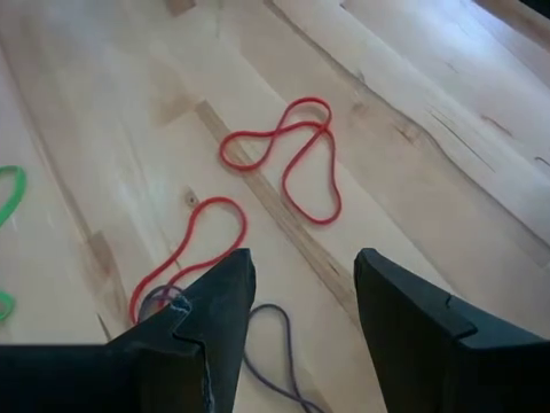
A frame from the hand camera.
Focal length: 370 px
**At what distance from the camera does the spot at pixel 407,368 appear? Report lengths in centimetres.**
It's 7.5 centimetres away.

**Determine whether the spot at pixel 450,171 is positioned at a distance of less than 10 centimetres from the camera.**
no

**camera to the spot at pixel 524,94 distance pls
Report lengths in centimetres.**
That's 23.8 centimetres.

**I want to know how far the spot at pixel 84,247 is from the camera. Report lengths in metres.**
Depth: 0.242 metres.

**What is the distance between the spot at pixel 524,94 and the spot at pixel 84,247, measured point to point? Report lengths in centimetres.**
Around 30.2 centimetres.

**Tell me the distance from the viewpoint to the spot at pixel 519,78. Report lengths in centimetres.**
It's 24.3 centimetres away.

